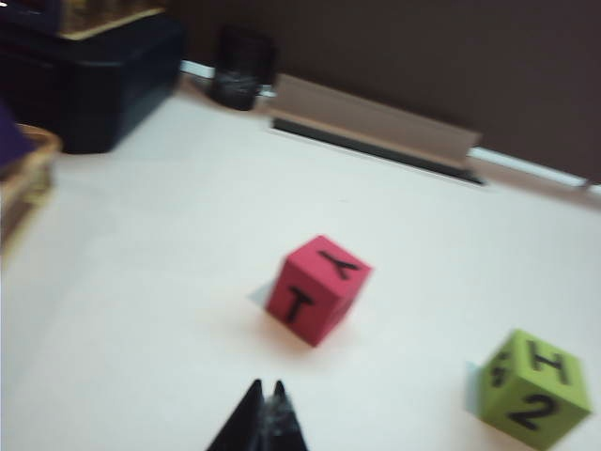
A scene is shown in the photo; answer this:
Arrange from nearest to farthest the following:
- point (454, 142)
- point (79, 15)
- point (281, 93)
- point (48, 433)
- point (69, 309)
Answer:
point (48, 433) < point (69, 309) < point (79, 15) < point (281, 93) < point (454, 142)

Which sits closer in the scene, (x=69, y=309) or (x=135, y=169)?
(x=69, y=309)

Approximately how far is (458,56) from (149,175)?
0.54m

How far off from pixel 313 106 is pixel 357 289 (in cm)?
45.9

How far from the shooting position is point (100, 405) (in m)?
0.22

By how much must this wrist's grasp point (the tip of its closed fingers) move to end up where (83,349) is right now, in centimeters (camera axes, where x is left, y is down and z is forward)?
(12.0, 3.3, 15.0)

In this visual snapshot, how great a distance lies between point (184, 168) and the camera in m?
0.45

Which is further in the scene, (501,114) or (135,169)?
(501,114)

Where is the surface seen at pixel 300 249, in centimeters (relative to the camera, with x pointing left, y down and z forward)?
(0.5, 1.6, 30.5)

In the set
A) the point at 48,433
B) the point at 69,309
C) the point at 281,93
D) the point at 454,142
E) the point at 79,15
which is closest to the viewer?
the point at 48,433

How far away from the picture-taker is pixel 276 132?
618 millimetres

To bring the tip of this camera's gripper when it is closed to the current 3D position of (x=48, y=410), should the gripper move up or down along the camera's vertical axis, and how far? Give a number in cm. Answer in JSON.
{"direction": "down", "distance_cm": 5.3}

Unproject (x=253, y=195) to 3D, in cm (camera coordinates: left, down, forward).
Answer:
(5.8, -3.2, 44.9)

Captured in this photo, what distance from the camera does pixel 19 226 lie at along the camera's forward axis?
11.63 inches

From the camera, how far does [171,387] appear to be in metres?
0.24

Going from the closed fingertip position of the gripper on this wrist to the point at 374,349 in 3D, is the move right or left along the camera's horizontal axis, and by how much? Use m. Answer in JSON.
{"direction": "right", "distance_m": 0.059}

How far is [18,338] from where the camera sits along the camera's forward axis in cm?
23.8

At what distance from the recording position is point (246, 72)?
616mm

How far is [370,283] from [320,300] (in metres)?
0.11

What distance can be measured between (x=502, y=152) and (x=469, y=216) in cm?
29.5

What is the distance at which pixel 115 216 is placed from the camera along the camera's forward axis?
13.78 inches

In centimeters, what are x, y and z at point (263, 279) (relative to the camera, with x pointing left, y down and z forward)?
(3.6, 4.3, 34.4)

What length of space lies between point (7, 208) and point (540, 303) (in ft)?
1.59

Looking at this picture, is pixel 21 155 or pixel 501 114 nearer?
pixel 21 155

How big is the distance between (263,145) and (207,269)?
272mm

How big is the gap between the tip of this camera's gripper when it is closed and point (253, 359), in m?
0.19

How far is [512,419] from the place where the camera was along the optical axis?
288 mm
